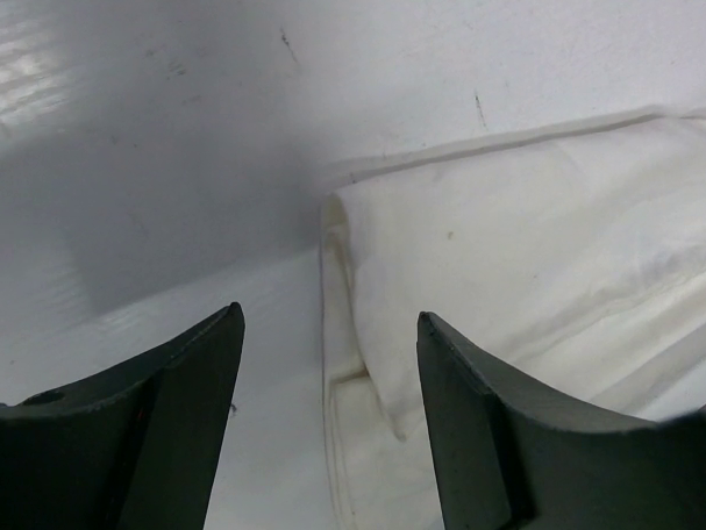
100 millimeters: is pixel (64, 409) farther than that from the camera? Reply YES or NO.
Answer:
NO
what's the real distance pixel (592, 159) to pixel (453, 307)
Answer in mm.
Answer:
102 millimeters or so.
Depth of pixel (592, 159) minus depth of pixel (300, 5)? Answer in mm.
Answer:
Pixel (592, 159) is farther by 80 millimeters.
between pixel (12, 375) and pixel (453, 307) which is further from camera
Answer:
I think pixel (453, 307).
Out of pixel (487, 194) and pixel (45, 406), which one is the farther away?
Answer:
I think pixel (487, 194).
What's the as-the-crow-flies distance from pixel (12, 375) to pixel (64, 409)? Answer in mm.
Answer:
Around 114 millimeters.
